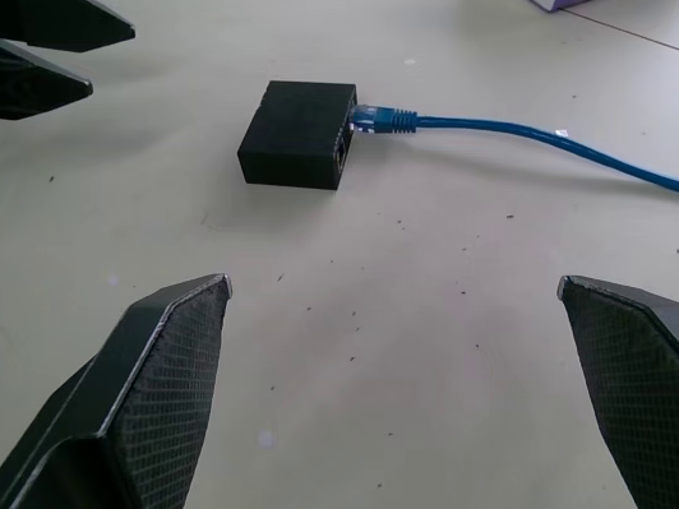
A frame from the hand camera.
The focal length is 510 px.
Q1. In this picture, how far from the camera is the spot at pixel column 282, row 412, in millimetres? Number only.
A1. 148

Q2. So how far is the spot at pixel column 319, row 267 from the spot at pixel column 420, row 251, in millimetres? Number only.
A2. 38

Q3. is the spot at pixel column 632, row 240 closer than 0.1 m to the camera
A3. no

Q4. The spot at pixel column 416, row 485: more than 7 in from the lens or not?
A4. no

